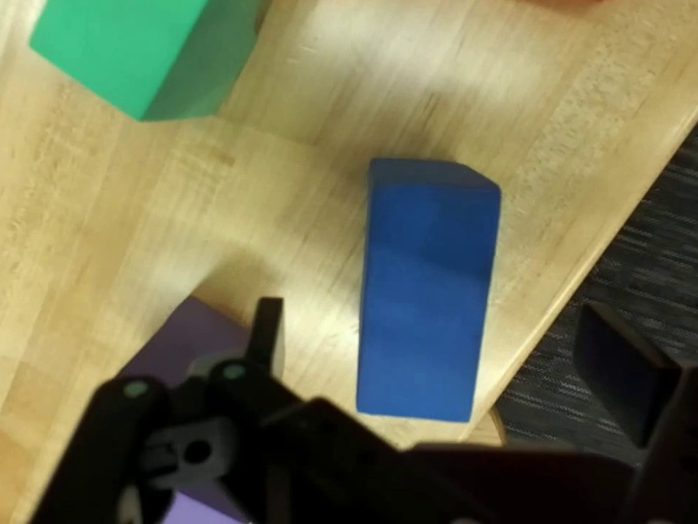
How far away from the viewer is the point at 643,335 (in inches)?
5.41

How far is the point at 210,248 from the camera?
0.780 feet

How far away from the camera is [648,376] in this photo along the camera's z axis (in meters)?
0.127

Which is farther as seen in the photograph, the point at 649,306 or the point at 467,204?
the point at 649,306

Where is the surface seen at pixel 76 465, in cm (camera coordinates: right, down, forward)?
(-4.4, 3.3, 8.4)

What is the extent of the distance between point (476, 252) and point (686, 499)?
0.089 meters

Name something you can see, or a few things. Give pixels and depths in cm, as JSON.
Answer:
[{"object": "blue block", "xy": [427, 302], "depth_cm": 16.2}]

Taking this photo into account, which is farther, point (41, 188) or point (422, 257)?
point (41, 188)

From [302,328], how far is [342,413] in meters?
0.154

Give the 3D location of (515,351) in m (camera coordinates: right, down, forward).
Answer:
(0.076, 0.041, 0.246)

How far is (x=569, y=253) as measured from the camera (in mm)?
232

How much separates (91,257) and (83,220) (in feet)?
0.058

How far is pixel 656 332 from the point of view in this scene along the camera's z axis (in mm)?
1330

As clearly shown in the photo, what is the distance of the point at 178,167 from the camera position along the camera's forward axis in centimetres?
22.9

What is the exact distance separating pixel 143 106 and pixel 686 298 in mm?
1450

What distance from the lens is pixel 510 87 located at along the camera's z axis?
215 mm

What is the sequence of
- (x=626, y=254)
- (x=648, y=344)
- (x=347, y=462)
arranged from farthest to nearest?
1. (x=626, y=254)
2. (x=648, y=344)
3. (x=347, y=462)

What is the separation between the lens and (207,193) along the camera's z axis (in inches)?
9.11
